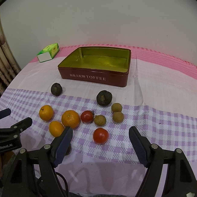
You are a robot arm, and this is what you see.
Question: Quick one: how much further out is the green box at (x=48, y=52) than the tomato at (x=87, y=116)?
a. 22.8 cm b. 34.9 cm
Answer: a

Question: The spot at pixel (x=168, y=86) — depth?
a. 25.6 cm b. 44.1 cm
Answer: a

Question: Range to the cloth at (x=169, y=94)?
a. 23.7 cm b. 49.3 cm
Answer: a

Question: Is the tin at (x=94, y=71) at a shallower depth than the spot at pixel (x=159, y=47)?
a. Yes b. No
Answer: a

